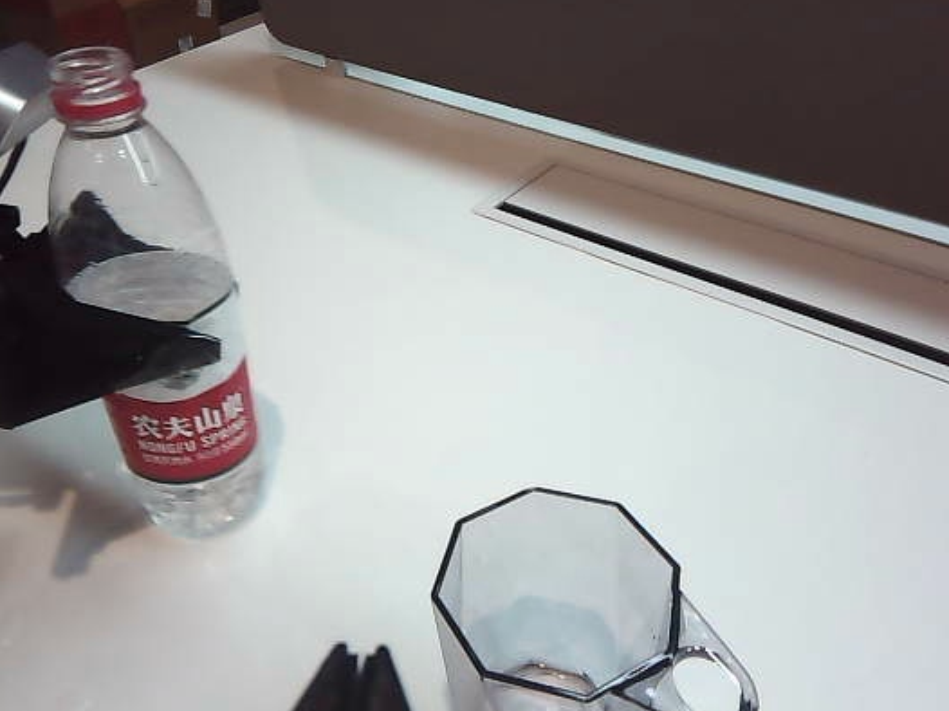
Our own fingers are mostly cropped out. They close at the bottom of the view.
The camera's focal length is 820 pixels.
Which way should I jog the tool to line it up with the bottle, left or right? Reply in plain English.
Left, no doubt.
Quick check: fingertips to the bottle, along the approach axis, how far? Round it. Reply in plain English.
9 inches forward.
